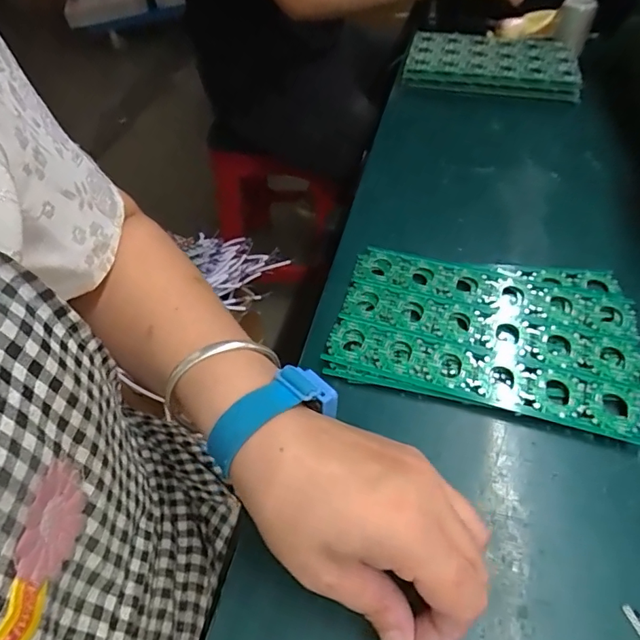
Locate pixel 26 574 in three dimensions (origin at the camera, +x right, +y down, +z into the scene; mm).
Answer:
(-94, 81, 155)

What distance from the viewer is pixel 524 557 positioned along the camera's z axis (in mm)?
256

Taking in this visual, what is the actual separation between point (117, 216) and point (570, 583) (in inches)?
12.76

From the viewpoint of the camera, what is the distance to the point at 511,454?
0.294 m

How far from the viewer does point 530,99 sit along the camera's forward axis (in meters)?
0.622

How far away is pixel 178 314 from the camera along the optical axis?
27.6cm

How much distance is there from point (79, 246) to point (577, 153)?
1.633 ft

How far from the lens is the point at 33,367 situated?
0.171m

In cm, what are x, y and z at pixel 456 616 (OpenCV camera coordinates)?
(5.3, 11.6, 19.0)

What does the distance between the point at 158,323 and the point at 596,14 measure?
77.9 cm

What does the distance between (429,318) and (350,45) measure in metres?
0.757

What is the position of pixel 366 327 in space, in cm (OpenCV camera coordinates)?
(3.4, 0.5, 35.1)

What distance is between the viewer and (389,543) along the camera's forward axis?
0.186 m

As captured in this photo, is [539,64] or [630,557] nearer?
[630,557]

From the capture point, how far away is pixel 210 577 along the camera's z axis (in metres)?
0.285

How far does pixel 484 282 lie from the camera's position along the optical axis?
0.379 meters

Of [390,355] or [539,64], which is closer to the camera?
[390,355]

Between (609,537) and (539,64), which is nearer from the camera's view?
(609,537)

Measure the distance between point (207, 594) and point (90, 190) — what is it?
239mm

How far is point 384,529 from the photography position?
0.186m

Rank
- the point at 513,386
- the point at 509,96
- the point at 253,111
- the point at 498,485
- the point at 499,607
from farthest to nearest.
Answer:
1. the point at 253,111
2. the point at 509,96
3. the point at 513,386
4. the point at 498,485
5. the point at 499,607

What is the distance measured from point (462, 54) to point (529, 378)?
0.510 meters

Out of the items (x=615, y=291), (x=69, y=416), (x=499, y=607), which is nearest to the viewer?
(x=69, y=416)
